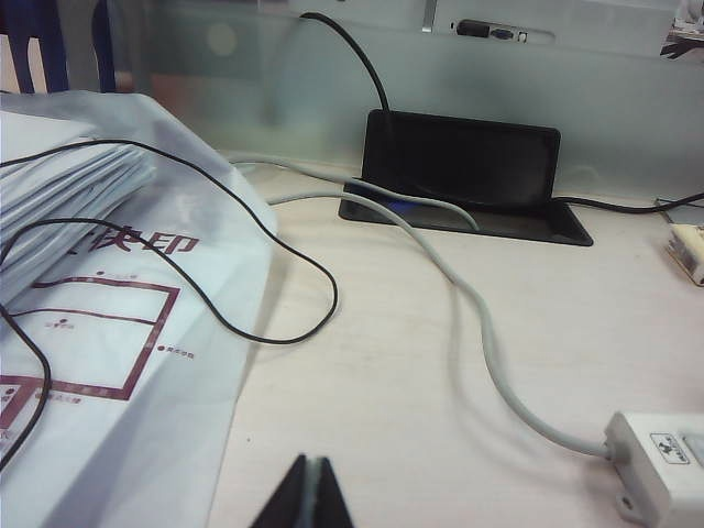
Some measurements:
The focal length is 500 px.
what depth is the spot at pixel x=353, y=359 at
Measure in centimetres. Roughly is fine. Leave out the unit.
33

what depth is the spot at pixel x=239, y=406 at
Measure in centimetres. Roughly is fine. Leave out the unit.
29

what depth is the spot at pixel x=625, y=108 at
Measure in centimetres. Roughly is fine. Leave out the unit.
58

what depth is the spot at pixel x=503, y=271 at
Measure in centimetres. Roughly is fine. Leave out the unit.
45

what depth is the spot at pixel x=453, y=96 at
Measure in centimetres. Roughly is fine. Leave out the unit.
59

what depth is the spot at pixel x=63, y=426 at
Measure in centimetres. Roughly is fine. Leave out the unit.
24

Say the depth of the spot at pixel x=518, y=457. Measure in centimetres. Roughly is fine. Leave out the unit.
28

